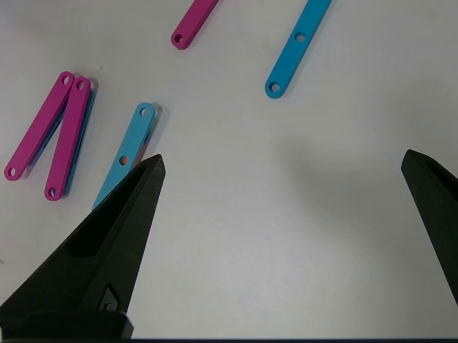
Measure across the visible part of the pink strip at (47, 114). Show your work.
Physical span ~ 13.0 cm
Endpoints: (9, 180), (71, 73)
Apparent span = sqrt((71 - 9)**2 + (180 - 73)**2) = 124 px
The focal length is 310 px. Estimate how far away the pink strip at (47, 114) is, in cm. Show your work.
Depth = focal length * physical span / apparent span = 310 * 13.0 / 124 = 32.5 cm
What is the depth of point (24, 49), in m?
0.352
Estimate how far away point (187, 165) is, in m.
0.291
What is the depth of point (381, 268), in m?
0.245
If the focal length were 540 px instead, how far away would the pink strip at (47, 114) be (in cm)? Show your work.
Depth = focal length * physical span / apparent span = 540 * 13.0 / 124 = 56.6 cm
